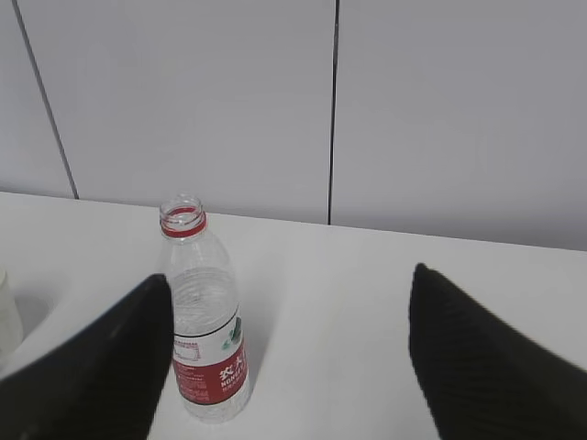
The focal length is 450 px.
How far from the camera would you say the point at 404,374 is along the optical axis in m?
0.449

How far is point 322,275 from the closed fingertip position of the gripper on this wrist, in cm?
45.0

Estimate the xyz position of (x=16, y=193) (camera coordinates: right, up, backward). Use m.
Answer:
(-0.454, 0.016, -0.738)

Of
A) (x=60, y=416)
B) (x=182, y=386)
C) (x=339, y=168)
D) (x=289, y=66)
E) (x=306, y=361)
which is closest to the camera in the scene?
(x=60, y=416)

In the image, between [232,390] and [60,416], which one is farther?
[232,390]

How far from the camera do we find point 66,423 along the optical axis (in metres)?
0.068

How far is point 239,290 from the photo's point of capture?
54.9cm

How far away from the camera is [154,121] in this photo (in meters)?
0.637

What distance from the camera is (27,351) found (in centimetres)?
48.1

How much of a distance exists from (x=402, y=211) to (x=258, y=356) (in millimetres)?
297

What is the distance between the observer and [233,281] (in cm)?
35.4

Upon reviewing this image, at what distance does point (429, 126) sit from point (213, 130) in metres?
0.289

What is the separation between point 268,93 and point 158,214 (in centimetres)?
25.7

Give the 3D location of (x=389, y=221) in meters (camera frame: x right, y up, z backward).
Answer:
(0.137, -0.026, -0.657)

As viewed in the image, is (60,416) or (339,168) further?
(339,168)

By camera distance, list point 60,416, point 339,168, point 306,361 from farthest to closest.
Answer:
point 339,168 > point 306,361 > point 60,416

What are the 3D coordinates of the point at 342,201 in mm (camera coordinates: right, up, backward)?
(68, 3, -650)

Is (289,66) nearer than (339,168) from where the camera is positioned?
Yes

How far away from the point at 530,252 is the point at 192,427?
463 mm

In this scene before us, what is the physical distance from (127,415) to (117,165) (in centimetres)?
66.0

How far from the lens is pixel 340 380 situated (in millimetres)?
444

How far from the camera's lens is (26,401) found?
0.220ft

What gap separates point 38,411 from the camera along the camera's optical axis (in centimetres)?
6.5

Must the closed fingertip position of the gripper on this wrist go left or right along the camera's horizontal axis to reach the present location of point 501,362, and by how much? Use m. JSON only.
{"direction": "right", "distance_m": 0.036}

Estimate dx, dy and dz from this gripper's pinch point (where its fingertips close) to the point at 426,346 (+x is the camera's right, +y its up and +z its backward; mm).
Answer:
(32, -9, 14)

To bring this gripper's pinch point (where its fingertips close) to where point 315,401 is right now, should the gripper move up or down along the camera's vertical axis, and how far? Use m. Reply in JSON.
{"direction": "down", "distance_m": 0.162}

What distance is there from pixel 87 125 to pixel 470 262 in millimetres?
570
